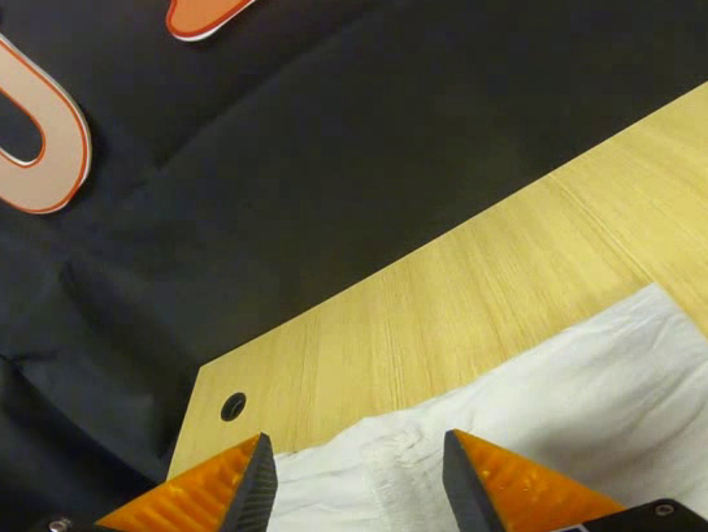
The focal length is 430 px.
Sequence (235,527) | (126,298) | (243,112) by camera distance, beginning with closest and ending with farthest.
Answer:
(235,527) < (243,112) < (126,298)

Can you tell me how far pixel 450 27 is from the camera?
0.32 m

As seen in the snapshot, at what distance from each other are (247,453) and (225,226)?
0.39 m

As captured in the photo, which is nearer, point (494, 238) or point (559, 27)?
point (559, 27)

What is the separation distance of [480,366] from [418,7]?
0.37 meters

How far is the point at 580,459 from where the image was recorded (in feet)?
0.64

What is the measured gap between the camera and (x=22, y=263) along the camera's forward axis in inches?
20.92

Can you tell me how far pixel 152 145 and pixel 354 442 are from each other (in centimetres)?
39.3

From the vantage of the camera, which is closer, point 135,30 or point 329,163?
point 135,30

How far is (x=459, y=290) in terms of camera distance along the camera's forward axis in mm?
436

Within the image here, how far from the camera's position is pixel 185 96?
0.35 m

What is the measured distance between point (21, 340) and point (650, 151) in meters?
1.03

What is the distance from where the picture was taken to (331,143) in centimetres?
40.3

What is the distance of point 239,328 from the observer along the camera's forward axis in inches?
24.53

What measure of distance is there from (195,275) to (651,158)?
0.60 meters

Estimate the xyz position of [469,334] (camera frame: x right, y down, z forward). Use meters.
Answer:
(0.111, 0.075, 0.383)

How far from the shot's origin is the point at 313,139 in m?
0.40

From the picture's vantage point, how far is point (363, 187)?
44.6cm

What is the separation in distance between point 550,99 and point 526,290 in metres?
0.23

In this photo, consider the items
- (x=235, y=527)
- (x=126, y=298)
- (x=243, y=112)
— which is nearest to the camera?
(x=235, y=527)

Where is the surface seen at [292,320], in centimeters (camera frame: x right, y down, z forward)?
(-9.1, 9.2, 60.9)

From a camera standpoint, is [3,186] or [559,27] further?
[3,186]

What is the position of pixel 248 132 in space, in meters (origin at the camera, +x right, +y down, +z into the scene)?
(-0.105, -0.152, 0.387)
